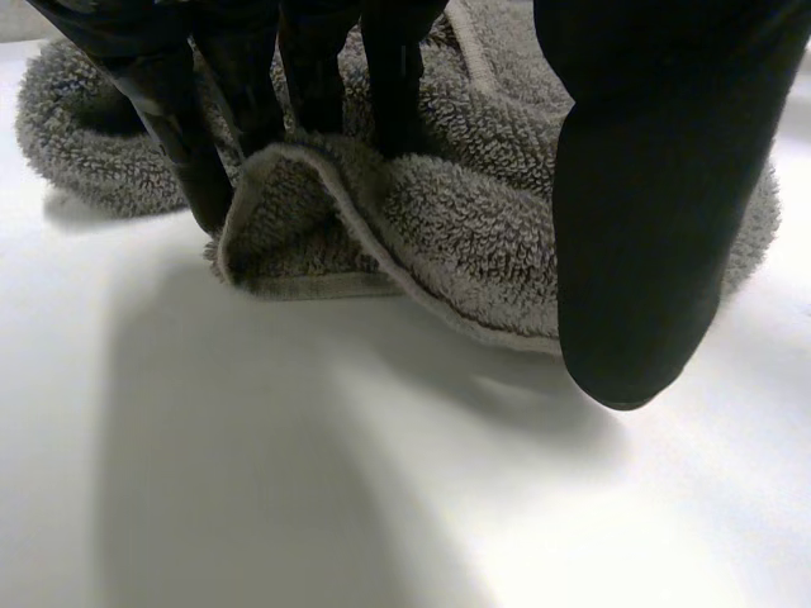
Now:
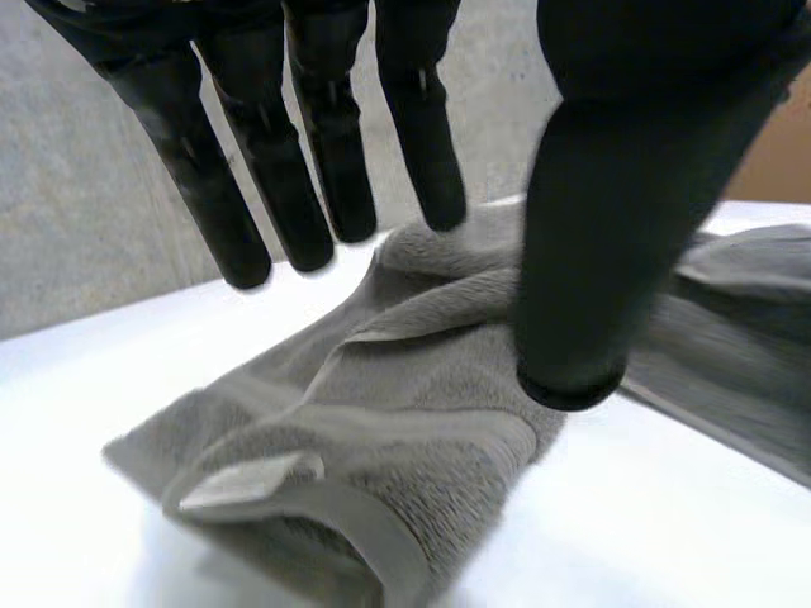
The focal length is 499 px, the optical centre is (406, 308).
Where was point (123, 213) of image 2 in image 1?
out of view
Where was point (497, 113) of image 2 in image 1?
out of view
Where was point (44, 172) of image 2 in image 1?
out of view
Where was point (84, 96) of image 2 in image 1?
out of view
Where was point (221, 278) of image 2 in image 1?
hidden
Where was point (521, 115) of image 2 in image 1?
out of view
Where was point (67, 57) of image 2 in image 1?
out of view
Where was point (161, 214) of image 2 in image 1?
out of view
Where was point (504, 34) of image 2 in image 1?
out of view
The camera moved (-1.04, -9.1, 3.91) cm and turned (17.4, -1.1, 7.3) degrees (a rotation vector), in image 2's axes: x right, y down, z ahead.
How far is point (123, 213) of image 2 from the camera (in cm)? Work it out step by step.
In image 1: out of view, so can't triangulate
Depth ≈ 60.7 cm
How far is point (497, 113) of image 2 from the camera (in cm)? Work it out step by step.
In image 1: out of view, so can't triangulate
Depth ≈ 88.8 cm
